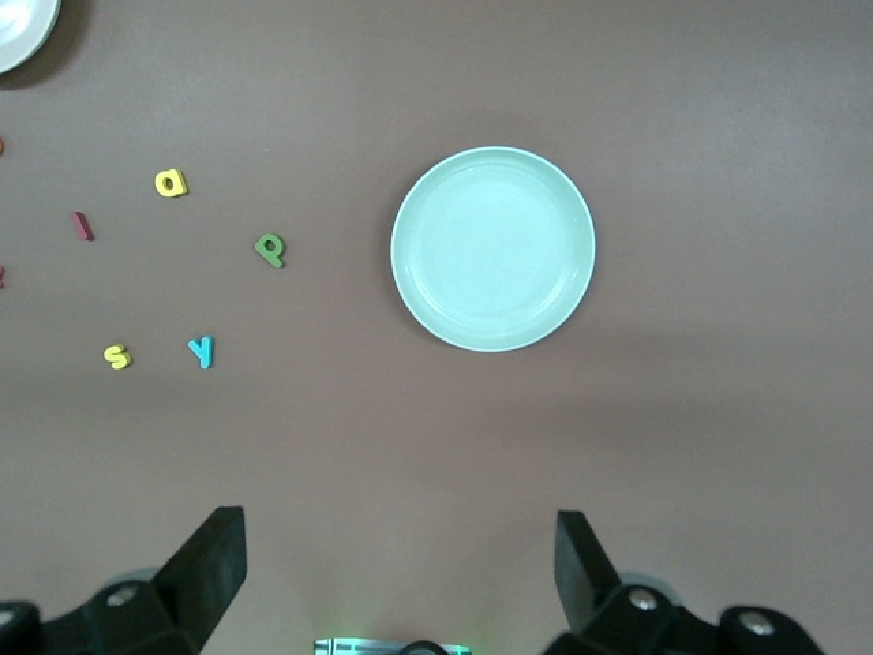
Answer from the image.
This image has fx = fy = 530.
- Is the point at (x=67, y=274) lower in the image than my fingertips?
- no
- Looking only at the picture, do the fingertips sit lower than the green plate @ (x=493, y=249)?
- yes
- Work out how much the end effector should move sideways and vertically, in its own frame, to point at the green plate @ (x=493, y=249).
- 68 millimeters right and 97 millimeters up
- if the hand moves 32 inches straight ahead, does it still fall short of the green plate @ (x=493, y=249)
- no
